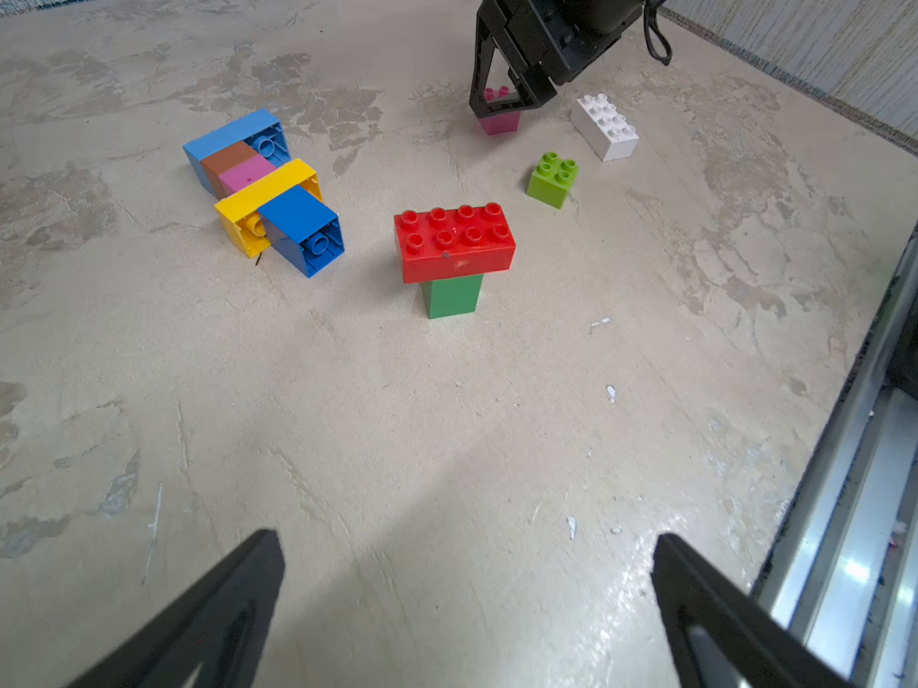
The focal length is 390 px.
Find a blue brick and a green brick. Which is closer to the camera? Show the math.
Blue brick: pixel (303, 224), depth ≈ 23.1 cm
Green brick: pixel (552, 176), depth ≈ 30.1 cm
Compare the depths: 23.1 < 30.1
Closer: blue brick
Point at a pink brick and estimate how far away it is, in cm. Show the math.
Position in the image: (256, 166)
Opposite edges: (222, 185), (268, 160)
Size in the image = √((268 - 222)² + (185 - 160)²) = 52 px
Real size ≈ 3.2 cm
Depth = focal length · real size / size in the image = 390 · 3.2 / 52 = 24.0 cm
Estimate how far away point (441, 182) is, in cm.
30.6
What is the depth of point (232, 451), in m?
0.19
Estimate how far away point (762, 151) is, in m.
0.39
